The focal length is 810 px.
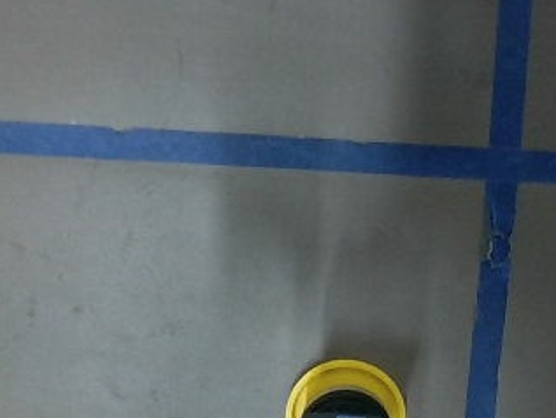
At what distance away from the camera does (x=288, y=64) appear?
249mm

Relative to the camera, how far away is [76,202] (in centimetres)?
26.1

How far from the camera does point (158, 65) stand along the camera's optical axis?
0.252 meters

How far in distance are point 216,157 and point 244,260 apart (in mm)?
34

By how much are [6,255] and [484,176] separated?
0.152 meters

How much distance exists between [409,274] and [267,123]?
0.065 metres

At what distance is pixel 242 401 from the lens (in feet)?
0.877

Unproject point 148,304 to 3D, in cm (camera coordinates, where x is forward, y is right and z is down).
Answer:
(26.5, -4.1, 3.1)

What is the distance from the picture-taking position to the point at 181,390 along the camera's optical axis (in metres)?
0.269

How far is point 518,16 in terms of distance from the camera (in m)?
0.241

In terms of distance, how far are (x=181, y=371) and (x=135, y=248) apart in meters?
0.043

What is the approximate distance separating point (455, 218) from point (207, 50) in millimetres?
91

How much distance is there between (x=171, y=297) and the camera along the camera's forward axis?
10.38 inches

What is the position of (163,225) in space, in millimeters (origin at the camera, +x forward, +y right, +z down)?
(260, -35, 5)

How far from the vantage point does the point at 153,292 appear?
264 mm

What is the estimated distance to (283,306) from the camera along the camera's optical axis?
0.857 feet

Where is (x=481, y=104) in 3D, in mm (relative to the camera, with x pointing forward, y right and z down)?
(246, 62, -32)

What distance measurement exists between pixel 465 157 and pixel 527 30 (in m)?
0.041
